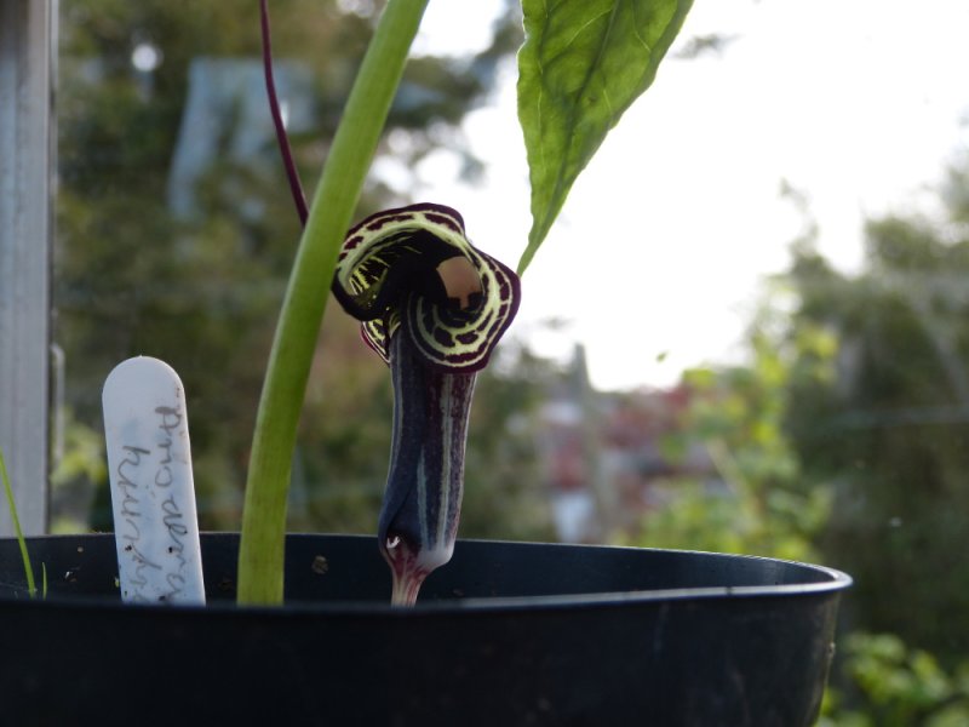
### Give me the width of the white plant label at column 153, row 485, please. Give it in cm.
1.7 cm

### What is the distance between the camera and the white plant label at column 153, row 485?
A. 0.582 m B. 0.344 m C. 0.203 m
B. 0.344 m

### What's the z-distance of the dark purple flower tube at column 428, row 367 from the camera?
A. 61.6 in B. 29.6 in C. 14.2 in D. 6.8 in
C. 14.2 in

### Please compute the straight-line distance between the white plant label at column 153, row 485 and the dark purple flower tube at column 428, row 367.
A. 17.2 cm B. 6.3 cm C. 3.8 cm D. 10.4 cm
B. 6.3 cm

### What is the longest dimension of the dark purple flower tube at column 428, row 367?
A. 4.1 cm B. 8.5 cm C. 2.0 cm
B. 8.5 cm

